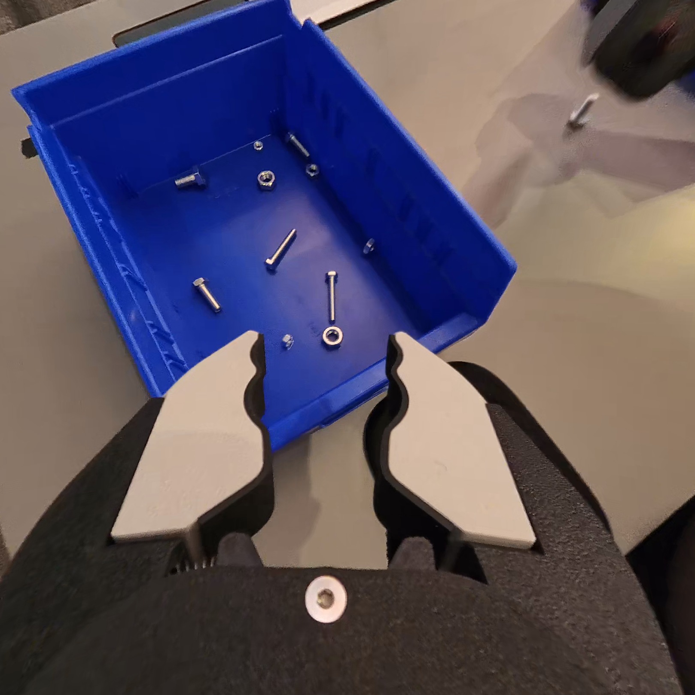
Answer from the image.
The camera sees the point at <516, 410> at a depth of 27.2 cm.
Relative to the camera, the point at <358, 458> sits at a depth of 26.8 cm.
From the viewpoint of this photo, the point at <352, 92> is 25.8 cm away.
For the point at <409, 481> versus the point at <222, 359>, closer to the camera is the point at <409, 481>.
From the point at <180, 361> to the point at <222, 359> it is 13.9 cm.
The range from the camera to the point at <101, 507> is 6.1 cm.
